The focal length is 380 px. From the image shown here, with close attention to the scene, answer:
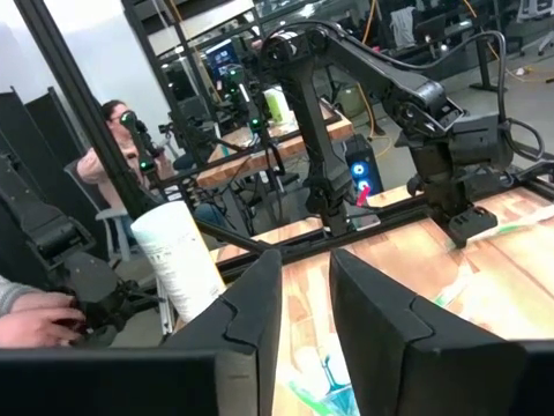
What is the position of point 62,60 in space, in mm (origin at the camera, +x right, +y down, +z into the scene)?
(-368, -253, 636)

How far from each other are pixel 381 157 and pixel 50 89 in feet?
10.19

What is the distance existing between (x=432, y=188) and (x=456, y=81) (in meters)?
4.61

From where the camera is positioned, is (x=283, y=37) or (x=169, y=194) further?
(x=169, y=194)

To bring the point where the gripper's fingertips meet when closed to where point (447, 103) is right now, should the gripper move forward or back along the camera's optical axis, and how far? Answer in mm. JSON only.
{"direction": "forward", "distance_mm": 414}

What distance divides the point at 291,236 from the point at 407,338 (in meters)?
0.80

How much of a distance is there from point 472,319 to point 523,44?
5170 millimetres

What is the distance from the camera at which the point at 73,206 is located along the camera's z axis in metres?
3.21

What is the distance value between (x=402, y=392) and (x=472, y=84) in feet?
15.91

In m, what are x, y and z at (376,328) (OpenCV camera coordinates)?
(0.020, 0.025, 0.077)

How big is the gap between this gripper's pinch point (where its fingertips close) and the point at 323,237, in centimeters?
69.2

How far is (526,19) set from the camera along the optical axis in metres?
4.22

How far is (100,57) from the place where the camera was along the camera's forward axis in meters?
3.47

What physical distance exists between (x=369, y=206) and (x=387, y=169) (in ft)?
7.88

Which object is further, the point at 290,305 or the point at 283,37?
the point at 290,305

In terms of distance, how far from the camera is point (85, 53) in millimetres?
3465

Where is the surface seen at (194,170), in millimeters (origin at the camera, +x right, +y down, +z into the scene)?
(-412, -188, 1872)

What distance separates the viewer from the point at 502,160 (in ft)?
1.68

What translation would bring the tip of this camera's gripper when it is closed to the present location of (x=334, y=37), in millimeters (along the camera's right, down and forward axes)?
(77, -278, 460)

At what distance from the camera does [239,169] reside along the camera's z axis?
5.644 ft

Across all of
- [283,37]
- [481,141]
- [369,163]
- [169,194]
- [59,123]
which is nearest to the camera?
[481,141]

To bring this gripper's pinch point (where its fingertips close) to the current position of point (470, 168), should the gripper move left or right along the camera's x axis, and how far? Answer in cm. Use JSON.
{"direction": "right", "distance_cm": 27.6}

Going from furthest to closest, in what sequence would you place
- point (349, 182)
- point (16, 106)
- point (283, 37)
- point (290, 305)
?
point (16, 106) → point (349, 182) → point (290, 305) → point (283, 37)

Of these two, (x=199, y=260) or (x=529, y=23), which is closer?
(x=199, y=260)

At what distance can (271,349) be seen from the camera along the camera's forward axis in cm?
7.6

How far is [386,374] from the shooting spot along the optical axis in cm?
7.3

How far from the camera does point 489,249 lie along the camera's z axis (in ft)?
1.95
